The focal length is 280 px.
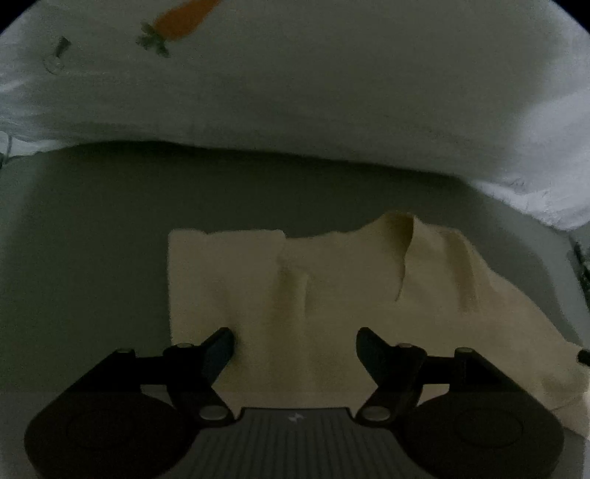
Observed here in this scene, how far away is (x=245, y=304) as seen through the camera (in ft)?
0.592

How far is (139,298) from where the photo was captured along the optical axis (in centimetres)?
18.1

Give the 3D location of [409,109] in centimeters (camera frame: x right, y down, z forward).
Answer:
(11.7, -15.3, 22.5)

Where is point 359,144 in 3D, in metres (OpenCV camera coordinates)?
(0.073, -0.128, 0.270)

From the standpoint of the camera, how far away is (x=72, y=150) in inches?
10.74

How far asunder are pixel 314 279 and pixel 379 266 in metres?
0.060

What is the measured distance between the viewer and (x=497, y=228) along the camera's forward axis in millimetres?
307

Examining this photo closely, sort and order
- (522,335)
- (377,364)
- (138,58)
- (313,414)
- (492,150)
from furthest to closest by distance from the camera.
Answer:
(492,150), (522,335), (138,58), (377,364), (313,414)

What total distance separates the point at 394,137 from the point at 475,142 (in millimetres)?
113

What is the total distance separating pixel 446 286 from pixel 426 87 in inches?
7.52

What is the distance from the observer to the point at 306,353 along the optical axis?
17.1cm

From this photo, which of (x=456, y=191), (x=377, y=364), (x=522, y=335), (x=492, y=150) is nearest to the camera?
(x=377, y=364)

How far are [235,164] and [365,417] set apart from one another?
28.0 centimetres

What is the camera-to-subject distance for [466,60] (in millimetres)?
165

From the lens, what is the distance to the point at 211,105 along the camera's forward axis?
224 mm

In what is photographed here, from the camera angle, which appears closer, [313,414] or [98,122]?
[313,414]

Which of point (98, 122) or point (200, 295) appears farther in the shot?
point (98, 122)

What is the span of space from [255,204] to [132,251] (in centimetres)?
11.9

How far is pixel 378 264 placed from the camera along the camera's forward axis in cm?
22.4

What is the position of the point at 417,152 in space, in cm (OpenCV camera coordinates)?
(14.6, -12.9, 27.6)

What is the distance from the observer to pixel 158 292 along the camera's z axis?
0.613ft

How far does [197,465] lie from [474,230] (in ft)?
1.183
